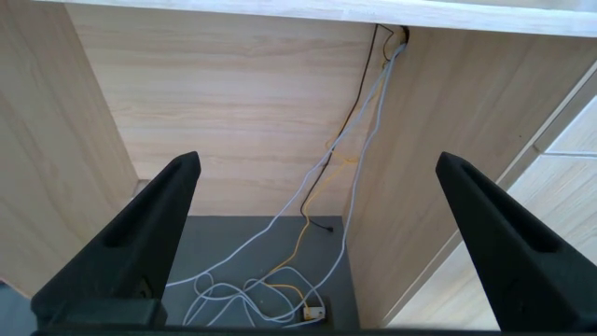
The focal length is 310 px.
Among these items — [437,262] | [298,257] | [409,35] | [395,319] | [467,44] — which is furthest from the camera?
[298,257]

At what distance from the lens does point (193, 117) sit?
0.88 metres

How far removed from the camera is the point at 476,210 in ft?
0.34

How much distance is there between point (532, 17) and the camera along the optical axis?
246mm

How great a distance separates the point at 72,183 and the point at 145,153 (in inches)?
11.09

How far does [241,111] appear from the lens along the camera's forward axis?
0.88 m

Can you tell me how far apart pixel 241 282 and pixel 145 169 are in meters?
0.49

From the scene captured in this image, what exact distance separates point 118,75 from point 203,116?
0.755ft

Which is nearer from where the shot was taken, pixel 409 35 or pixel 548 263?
pixel 548 263

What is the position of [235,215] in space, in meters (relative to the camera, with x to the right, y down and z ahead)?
(-0.242, 0.142, 1.221)

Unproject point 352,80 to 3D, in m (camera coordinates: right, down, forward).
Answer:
(0.146, -0.260, 0.813)

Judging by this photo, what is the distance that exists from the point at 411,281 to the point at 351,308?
17.11 inches

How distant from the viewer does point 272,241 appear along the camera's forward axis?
1.16 m

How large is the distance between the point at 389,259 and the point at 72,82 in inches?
33.93

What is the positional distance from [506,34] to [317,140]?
0.59m

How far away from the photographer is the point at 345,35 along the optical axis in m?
0.73

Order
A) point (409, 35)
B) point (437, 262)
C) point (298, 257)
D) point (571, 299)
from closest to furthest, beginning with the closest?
point (571, 299)
point (437, 262)
point (409, 35)
point (298, 257)

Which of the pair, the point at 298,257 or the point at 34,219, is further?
the point at 298,257

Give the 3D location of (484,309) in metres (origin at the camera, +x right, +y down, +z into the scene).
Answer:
(0.462, 0.318, 0.760)

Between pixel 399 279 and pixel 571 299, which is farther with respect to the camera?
pixel 399 279

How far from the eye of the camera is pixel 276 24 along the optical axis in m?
0.71

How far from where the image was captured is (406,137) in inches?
27.53

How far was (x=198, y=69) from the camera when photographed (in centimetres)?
77.7
